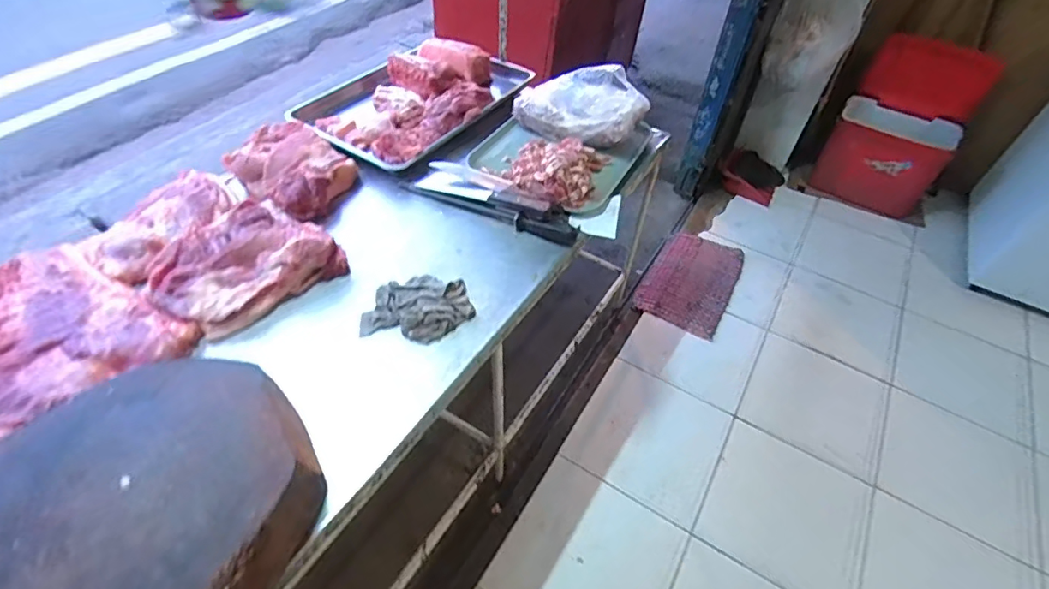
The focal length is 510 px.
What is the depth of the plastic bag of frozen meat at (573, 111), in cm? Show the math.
Endpoints: (530, 130), (638, 90)
Actual size ≈ 27.9 cm
Size in the image = √((638 − 530)² + (130 − 90)²) = 115 px
Distance from the camera = focal length × actual size / size in the image = 510 × 27.9 / 115 = 123.7 cm
